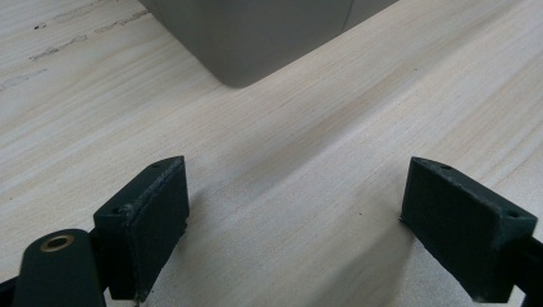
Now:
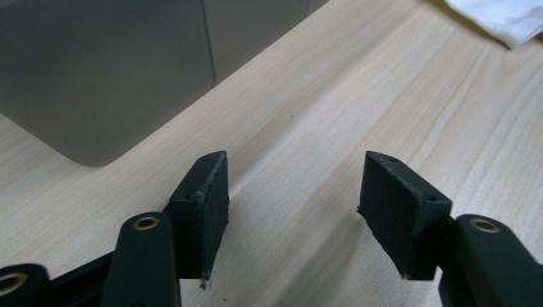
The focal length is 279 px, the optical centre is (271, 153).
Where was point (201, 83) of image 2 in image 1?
[334, 27]
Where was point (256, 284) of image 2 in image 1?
[387, 207]
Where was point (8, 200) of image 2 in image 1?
[159, 105]
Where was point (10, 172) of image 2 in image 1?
[160, 83]
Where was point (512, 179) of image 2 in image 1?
out of view
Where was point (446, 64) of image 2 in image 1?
out of view
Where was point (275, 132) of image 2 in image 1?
[400, 81]
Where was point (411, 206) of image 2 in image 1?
on the gripper
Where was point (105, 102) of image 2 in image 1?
[274, 19]
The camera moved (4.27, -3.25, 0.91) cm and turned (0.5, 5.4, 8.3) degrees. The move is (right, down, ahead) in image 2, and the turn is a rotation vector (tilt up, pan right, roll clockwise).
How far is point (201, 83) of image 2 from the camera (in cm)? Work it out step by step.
Same point in image 1: (334, 27)
Lens distortion: small
Without the rotation = (334, 27) rotated by (-0.5, -5.4, -8.3) degrees = (289, 26)
Shift in x = 289 − 201 = 88 px
Pixels from centre = 289 − 271 = 18 px
Depth = (focal length × move right − pixels from centre × move ahead) / shift = (279 × 4.27 − 18 × 0.91) / 88 = (1191.33 − 16.38) / 88 = 1174.95 / 88 = 13.4 cm
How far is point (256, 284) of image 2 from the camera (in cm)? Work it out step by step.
Same point in image 1: (387, 207)
Lens distortion: small
Without the rotation = (387, 207) rotated by (-0.5, -5.4, -8.3) degrees = (364, 193)
Shift in x = 364 − 256 = 108 px
Pixels from centre = 364 − 271 = 93 px
Depth = (focal length × move right − pixels from centre × move ahead) / shift = (279 × 4.27 − 93 × 0.91) / 108 = (1191.33 − 84.63) / 108 = 1106.7 / 108 = 10.2 cm
